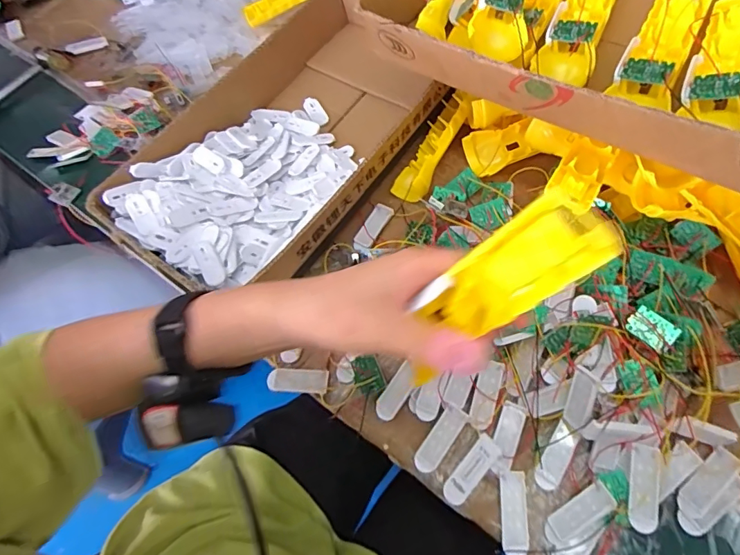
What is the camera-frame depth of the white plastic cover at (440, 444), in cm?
39.6
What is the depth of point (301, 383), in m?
0.43
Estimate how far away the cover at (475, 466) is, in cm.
38.0
